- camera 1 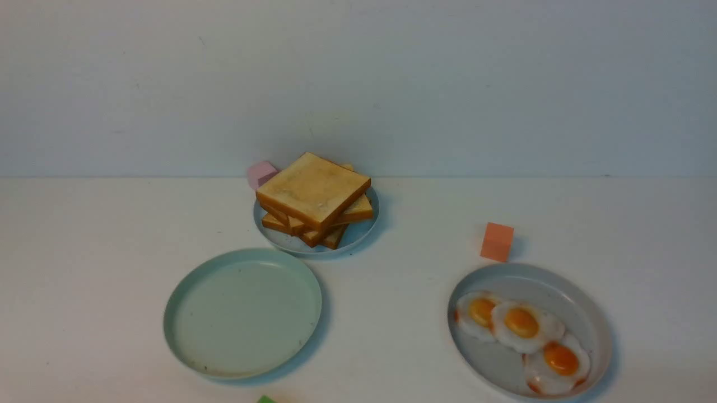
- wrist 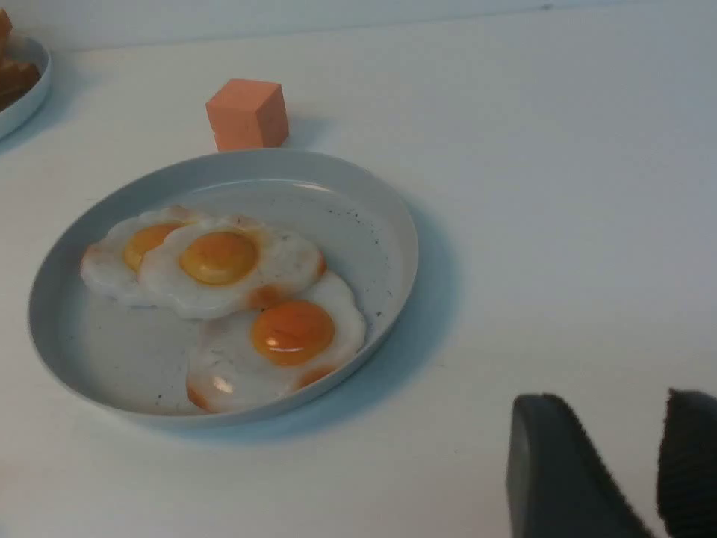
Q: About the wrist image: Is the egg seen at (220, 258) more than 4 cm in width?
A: Yes.
